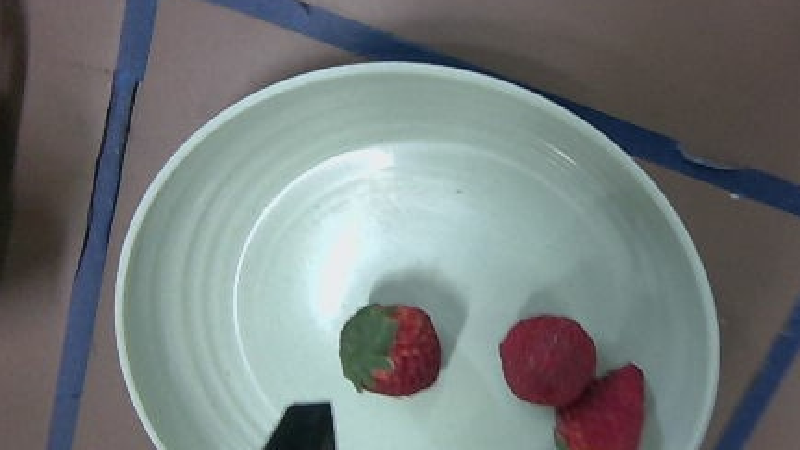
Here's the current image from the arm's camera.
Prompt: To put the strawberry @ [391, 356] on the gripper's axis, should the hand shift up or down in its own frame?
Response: The gripper should go down.

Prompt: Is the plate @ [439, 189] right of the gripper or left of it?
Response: Left!

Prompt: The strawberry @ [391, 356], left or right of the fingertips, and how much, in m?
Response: Best guess: 0.057 m to the left.

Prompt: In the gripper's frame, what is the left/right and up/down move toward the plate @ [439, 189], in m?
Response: You'd move 0.043 m to the left and 0.020 m up.

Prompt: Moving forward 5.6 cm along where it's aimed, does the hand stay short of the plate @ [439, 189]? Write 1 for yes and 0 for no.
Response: 1

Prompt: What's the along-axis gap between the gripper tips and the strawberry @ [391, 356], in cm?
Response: Roughly 10.6 cm ahead of the tips.

